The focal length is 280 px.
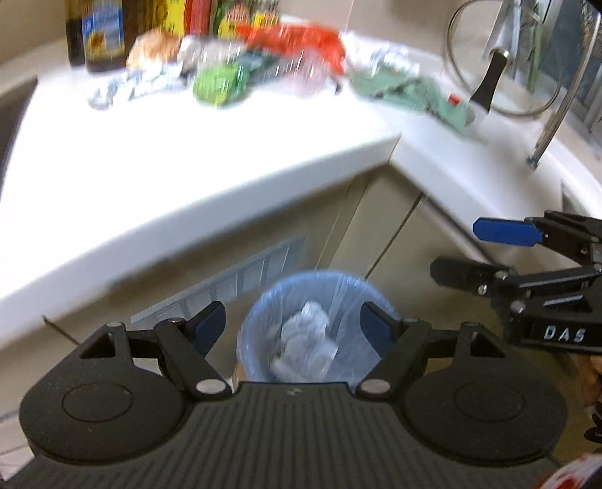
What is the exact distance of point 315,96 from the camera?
292 millimetres

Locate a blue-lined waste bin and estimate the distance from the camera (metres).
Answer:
(260,320), 0.384 metres

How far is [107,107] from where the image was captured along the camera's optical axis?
22.2 cm

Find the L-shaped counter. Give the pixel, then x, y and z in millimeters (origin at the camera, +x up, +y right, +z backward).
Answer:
(187, 158), at (57, -76, -186)

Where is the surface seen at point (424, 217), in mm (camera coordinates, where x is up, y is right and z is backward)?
(24, 161, -316)

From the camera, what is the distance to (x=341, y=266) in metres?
0.494

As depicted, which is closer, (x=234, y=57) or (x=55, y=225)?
(x=55, y=225)

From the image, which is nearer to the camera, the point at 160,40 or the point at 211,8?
the point at 160,40

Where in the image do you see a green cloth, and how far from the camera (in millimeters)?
(414, 90), 319 millimeters

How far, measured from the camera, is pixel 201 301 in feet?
1.004

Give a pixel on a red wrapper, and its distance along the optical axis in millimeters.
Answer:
[301,41], 300 millimeters

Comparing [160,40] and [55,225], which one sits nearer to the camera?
[55,225]

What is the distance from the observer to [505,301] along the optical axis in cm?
11.1

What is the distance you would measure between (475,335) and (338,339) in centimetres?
45.6

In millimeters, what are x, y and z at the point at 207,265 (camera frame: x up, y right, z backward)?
(-27, -84, -264)

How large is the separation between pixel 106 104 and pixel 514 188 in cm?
48.4

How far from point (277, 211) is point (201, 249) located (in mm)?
84

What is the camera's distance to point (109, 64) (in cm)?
27.8

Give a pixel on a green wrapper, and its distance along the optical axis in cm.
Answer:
(218, 81), 22.0 cm

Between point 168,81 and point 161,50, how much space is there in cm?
7.9

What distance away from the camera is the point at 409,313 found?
40.1 cm

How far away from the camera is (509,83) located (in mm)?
499
